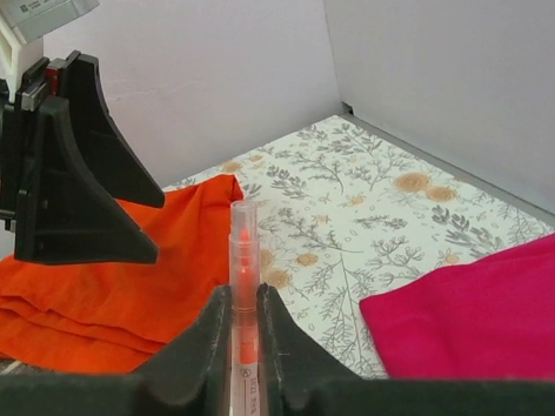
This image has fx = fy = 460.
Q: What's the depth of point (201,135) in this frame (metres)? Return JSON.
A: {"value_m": 0.705}
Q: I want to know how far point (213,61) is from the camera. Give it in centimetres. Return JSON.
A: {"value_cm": 66.9}
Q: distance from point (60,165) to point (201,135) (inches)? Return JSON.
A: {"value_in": 18.2}
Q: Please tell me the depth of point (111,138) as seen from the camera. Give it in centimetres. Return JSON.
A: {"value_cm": 34.0}
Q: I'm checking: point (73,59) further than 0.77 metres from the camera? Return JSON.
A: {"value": false}
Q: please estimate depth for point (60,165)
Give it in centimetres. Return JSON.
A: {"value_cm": 25.1}
